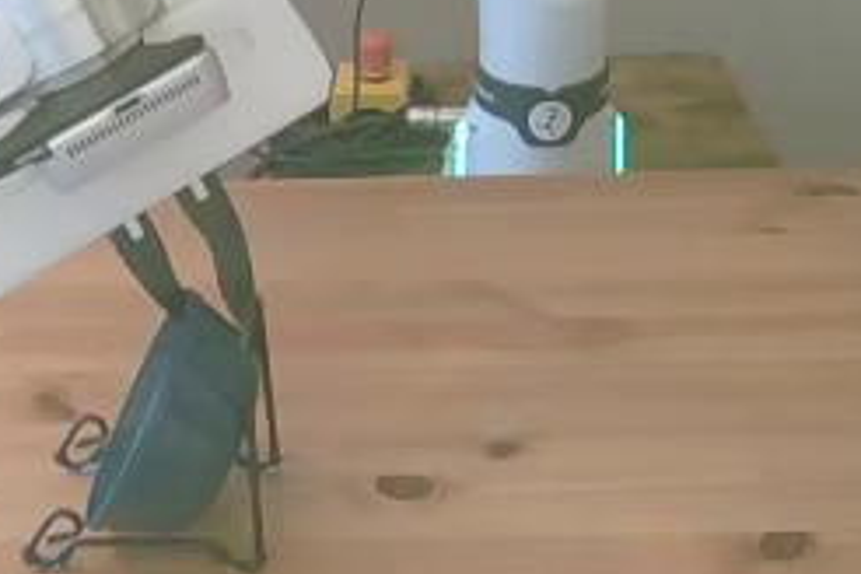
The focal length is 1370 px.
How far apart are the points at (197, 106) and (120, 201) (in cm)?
5.6
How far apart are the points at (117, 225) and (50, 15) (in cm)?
11.2
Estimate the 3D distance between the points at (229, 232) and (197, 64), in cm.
8.4
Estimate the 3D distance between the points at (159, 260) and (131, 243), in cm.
1.7
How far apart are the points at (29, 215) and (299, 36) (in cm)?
14.7
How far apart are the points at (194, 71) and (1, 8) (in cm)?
9.7
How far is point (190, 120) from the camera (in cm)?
62.7
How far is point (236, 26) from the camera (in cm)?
62.5
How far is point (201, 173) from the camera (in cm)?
64.4
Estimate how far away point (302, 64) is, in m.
0.640
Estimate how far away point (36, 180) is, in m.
0.609
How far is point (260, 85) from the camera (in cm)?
63.5
